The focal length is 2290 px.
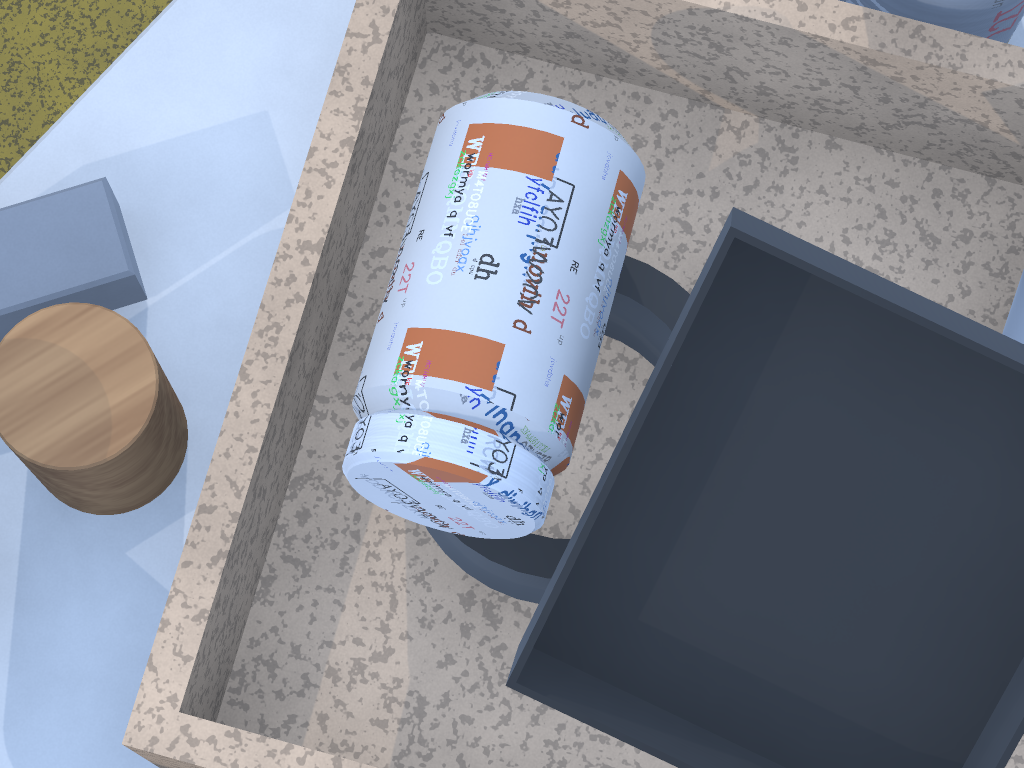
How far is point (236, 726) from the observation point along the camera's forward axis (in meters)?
0.68

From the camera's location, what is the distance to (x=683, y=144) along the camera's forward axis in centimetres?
73.1

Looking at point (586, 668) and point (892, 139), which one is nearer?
point (586, 668)

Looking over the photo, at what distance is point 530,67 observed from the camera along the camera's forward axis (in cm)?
73.7

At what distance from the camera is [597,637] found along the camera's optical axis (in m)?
0.65

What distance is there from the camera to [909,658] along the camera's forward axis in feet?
2.09

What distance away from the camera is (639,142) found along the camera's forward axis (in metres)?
0.73

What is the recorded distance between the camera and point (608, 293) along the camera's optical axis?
0.62m

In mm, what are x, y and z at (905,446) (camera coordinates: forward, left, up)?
(625, -107, -17)

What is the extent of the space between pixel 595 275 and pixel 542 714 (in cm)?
14.6

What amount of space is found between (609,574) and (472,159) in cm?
12.3

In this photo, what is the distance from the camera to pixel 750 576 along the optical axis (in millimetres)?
638

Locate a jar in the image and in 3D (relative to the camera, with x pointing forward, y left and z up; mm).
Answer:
[494, 315], at (598, 5, 18)

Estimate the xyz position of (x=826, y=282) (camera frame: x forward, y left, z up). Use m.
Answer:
(0.617, -0.085, 0.027)

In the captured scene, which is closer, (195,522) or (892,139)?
(195,522)

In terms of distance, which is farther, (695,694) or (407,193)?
(407,193)

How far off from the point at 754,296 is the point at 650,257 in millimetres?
105

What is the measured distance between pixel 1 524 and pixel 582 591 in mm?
186
